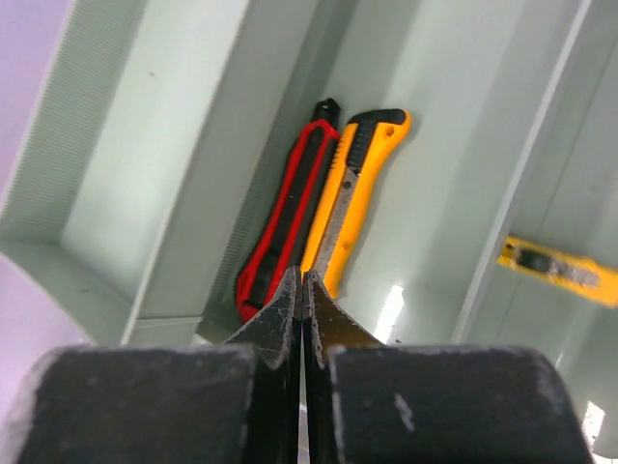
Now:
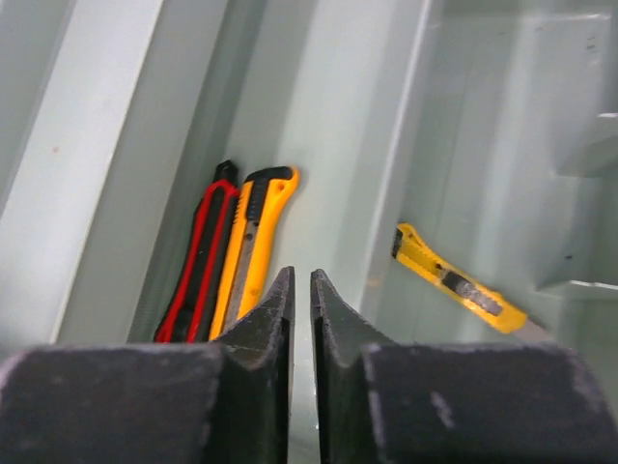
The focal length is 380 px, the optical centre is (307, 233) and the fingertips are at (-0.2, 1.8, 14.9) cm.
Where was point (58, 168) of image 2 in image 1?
[154, 94]
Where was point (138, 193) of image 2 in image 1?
[239, 125]
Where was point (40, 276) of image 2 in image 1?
[135, 202]
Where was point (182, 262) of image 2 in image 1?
[271, 204]
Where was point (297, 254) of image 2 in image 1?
[401, 209]
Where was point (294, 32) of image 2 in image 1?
out of view
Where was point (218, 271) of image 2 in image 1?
[309, 218]
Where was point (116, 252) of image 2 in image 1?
[213, 185]
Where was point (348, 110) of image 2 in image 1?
[476, 48]
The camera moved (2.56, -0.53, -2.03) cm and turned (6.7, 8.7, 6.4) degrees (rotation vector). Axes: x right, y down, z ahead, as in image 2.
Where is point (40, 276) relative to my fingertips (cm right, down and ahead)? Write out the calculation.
In image 1: (135, 202)
Lens distortion: small, but there's too little parallax to triangulate reliably
Depth ≈ 24.8 cm
Right of the camera ≈ -17.7 cm
Down from the camera ≈ 2.9 cm
Offset = (right, down, depth) - fingertips = (-17.7, 2.9, 24.8) - (-0.2, 1.8, 14.9) = (-17.5, 1.1, 9.9) cm
Between the fingers? no
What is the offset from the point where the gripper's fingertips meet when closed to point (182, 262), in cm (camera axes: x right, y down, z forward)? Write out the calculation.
In image 1: (271, 204)
Lens distortion: small
With the camera's turn undone = (271, 204) rotated by (-6.7, -8.7, -6.4) degrees = (211, 256)
Shift in x = 211 - 182 = 29 px
Pixels from centre = 211 - 307 = -96 px
Depth = (focal length × move right - pixels from centre × move ahead) / shift = (380 × 2.56 - (-96) × (-2.03)) / 29 = (972.8 - 194.88) / 29 = 777.92 / 29 = 26.8 cm
Right of the camera = (x - centre x) × depth / focal length = (182 - 307) × 26.8 / 380 = -8.8 cm
Down from the camera = (y - centre y) × depth / focal length = (262 - 233) × 26.8 / 380 = 2.0 cm
Offset = (right, down, depth) - fingertips = (-8.8, 2.0, 26.8) - (-0.2, 1.8, 14.9) = (-8.6, 0.2, 11.9) cm
Between the fingers? no
